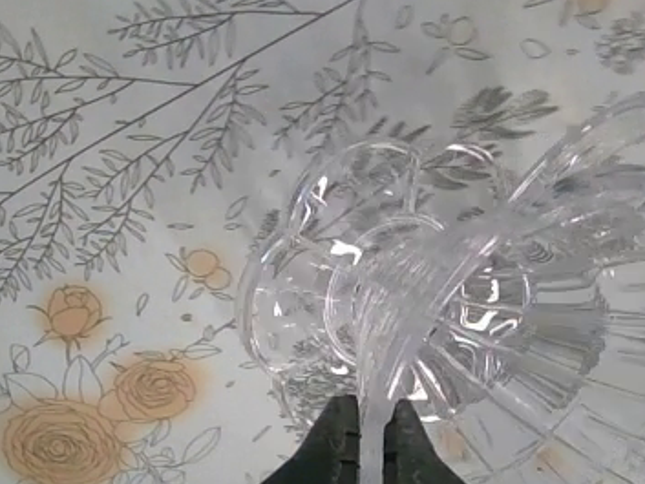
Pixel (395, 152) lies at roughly 23 cm from the camera.
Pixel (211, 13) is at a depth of 20 cm.
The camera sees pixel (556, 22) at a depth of 22 cm.
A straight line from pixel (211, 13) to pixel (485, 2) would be 8 cm long.
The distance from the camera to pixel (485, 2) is 21 cm.
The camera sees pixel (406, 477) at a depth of 9 cm.
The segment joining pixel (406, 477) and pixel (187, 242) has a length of 15 cm.
